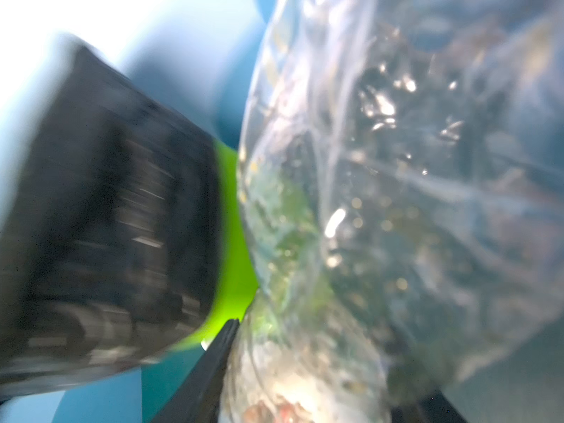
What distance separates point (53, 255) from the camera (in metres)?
0.17

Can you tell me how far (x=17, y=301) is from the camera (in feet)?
0.49

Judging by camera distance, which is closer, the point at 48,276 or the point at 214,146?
the point at 48,276

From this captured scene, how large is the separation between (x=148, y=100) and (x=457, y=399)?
0.47 m

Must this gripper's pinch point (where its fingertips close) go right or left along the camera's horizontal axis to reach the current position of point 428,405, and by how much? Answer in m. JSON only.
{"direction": "right", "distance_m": 0.030}

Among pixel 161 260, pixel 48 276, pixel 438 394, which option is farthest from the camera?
pixel 161 260

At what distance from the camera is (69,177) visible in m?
0.18

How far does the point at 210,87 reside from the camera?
46.0 centimetres

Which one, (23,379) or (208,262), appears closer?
(23,379)

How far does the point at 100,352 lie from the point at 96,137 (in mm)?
157

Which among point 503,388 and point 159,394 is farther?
point 159,394

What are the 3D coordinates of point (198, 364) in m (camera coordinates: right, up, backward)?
(-0.024, -0.041, -0.073)

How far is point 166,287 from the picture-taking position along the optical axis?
0.22 metres

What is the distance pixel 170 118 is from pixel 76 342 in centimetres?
21.4

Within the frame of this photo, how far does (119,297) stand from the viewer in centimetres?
19.3

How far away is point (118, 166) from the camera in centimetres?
21.2

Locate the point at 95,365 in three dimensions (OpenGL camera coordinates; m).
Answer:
(-0.140, -0.108, -0.197)

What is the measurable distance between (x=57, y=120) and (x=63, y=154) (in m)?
0.03

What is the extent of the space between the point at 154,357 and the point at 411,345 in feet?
0.74

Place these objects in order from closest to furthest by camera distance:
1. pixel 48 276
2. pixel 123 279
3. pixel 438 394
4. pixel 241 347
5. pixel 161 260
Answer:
1. pixel 438 394
2. pixel 241 347
3. pixel 48 276
4. pixel 123 279
5. pixel 161 260

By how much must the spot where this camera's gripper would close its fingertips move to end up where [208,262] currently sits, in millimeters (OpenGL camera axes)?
(-80, -4, -155)

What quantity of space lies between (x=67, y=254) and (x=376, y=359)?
0.670 ft

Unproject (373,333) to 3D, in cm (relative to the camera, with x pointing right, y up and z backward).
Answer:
(3.0, -3.7, -7.9)

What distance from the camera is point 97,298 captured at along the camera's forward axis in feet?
0.60

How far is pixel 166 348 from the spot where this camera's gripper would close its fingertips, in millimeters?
185

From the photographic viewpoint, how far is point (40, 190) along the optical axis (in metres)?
0.17

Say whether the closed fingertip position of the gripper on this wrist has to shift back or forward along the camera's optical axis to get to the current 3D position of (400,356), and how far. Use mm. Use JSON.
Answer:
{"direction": "back", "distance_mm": 26}
